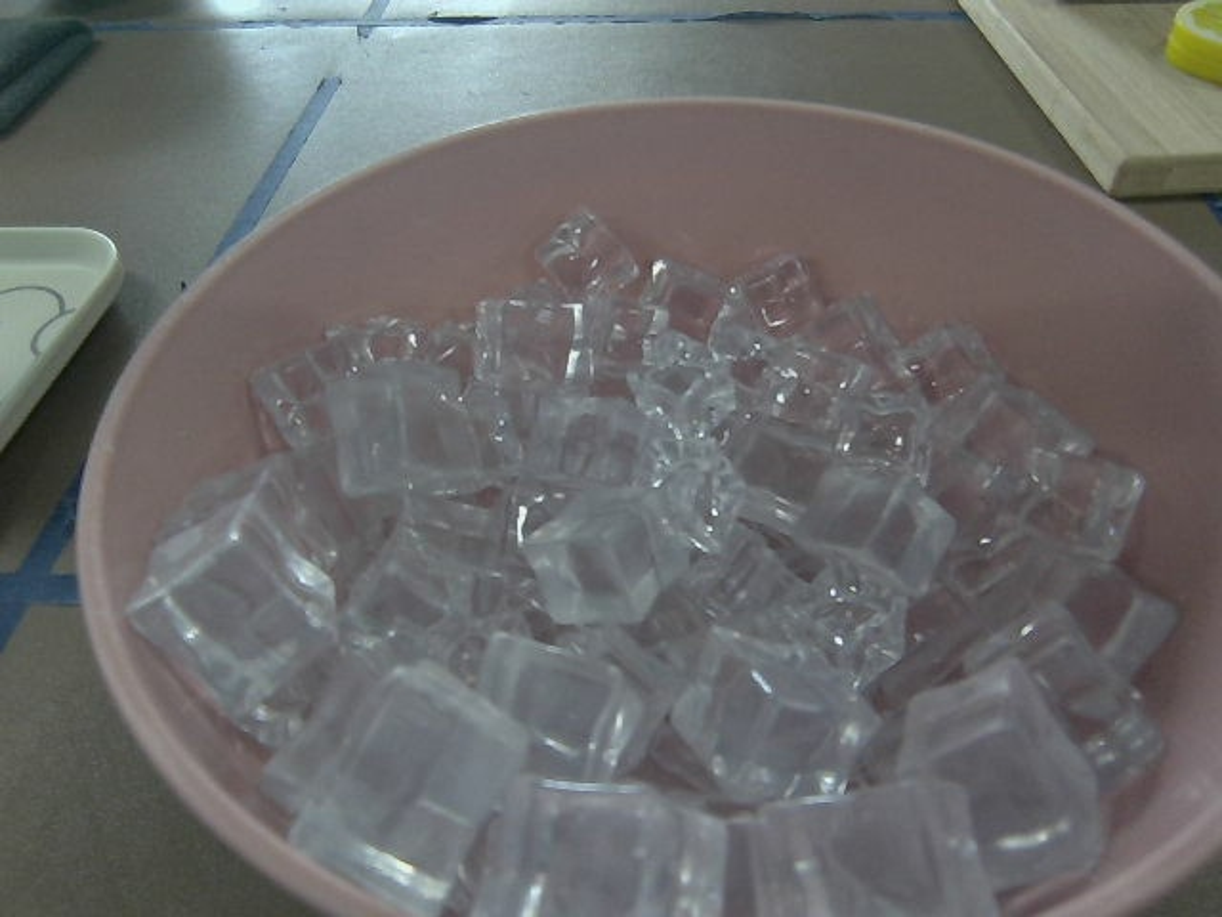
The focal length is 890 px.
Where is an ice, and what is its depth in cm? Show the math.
Location: (575, 849)
Endpoints: (487, 847), (724, 847)
Size in the image = 724 − 487 = 237 px
Actual size ≈ 3.4 cm
Distance = focal length × actual size ÷ size in the image = 890 × 3.4 ÷ 237 = 12.8 cm
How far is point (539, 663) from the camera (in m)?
0.15
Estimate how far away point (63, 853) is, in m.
0.19
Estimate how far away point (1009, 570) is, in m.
0.17
